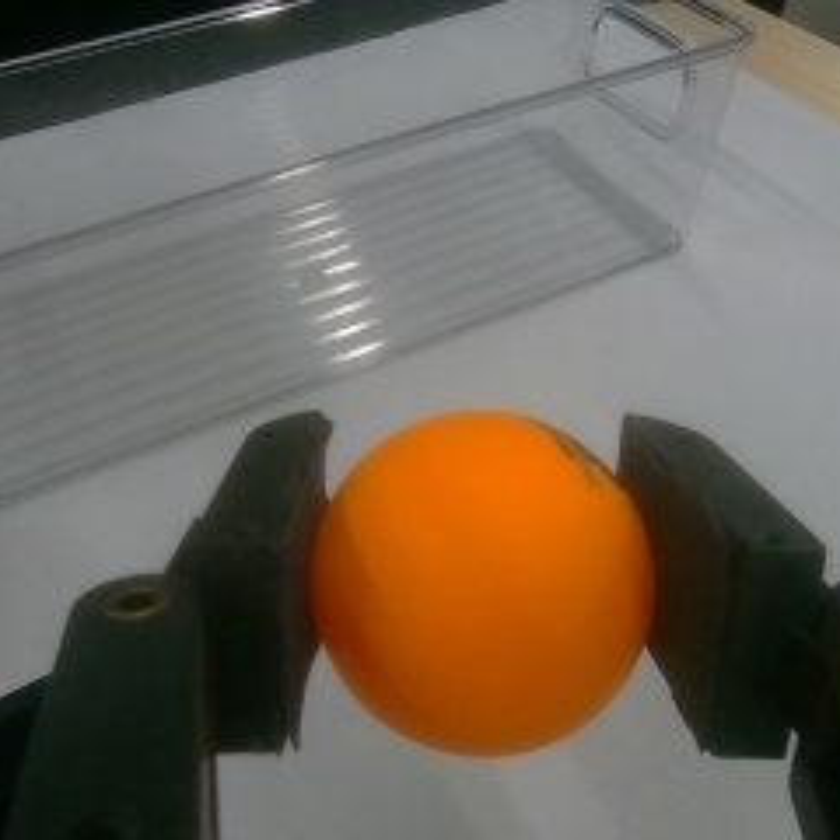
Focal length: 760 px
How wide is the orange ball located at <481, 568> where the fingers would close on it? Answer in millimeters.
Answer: 37 mm.
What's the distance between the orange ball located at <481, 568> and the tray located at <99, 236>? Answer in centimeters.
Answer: 13.0 cm.
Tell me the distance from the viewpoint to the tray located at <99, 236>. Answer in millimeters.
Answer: 167 mm.
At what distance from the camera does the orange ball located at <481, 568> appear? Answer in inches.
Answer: 3.0 in.
